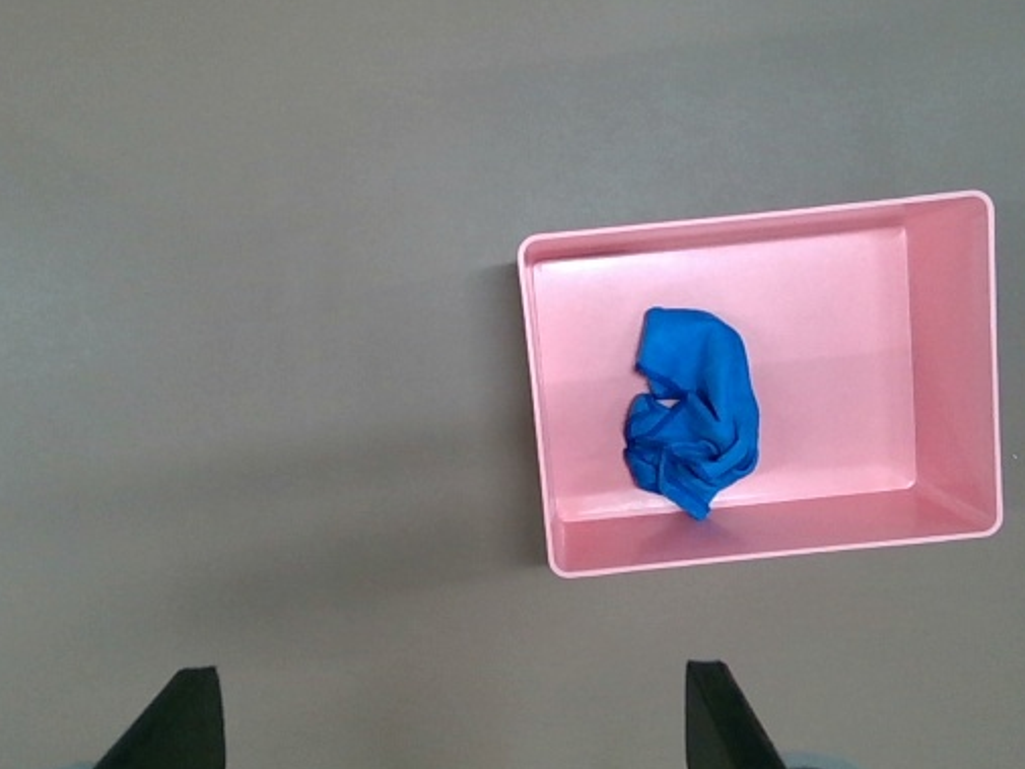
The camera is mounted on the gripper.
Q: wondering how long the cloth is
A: 160 millimeters
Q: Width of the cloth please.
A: 99 millimeters
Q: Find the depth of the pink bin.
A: 626 millimeters
